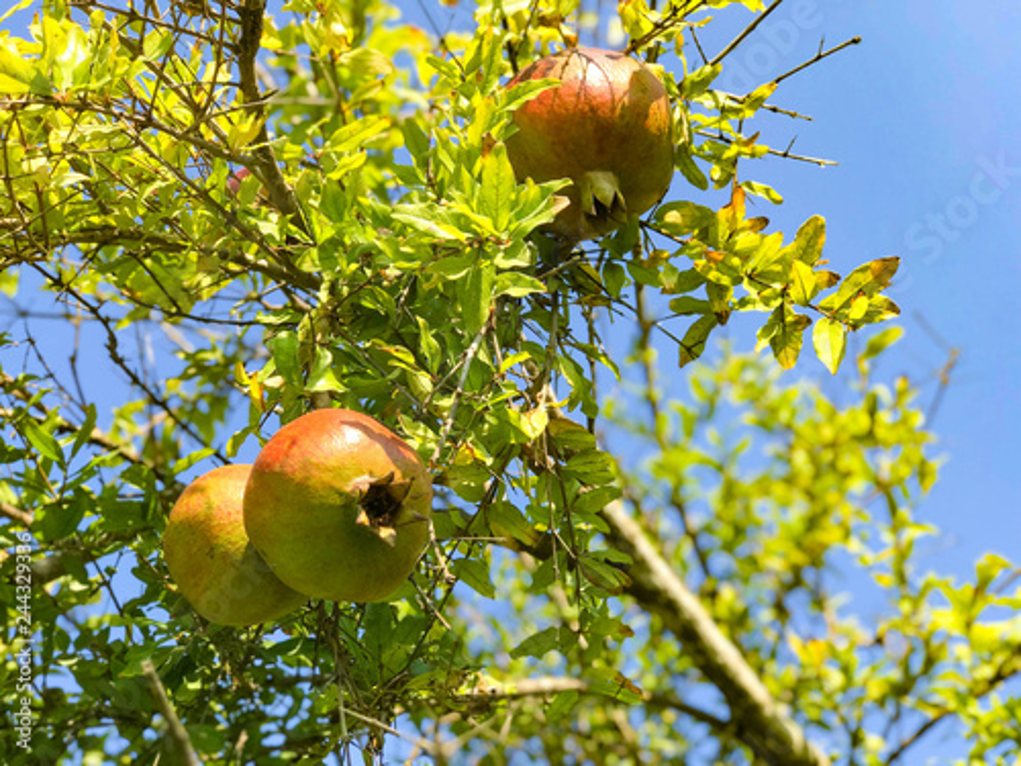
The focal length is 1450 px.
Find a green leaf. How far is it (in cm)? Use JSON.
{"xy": [497, 188], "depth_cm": 66.6}
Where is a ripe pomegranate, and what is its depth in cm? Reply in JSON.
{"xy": [339, 505], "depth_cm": 63.6}
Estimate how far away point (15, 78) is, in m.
0.67
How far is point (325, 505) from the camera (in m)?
0.64
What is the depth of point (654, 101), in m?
0.75
